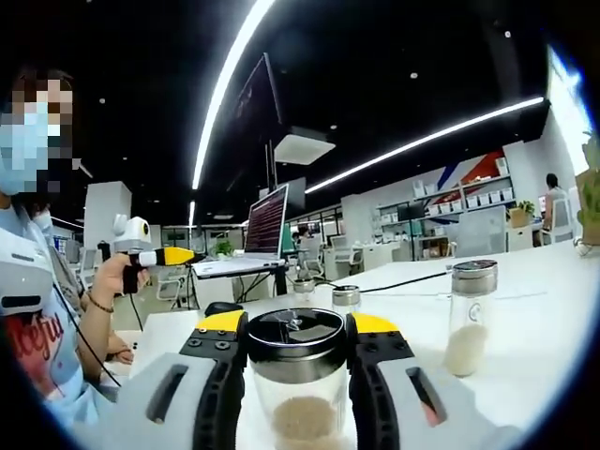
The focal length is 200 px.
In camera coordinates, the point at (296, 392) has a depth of 69 millimeters.
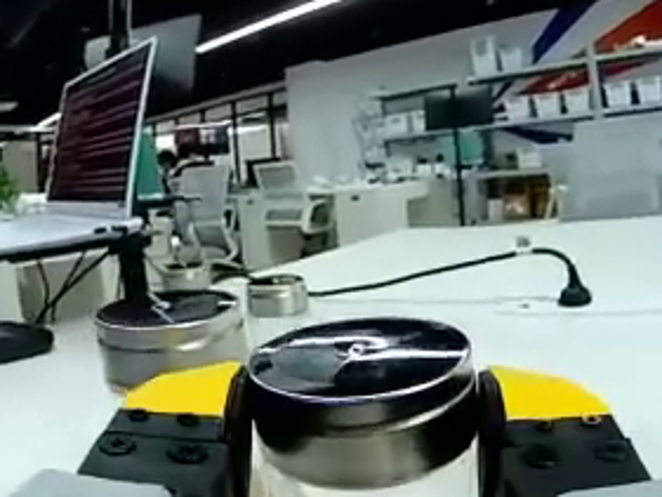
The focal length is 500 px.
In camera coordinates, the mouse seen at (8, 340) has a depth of 434 millimeters.
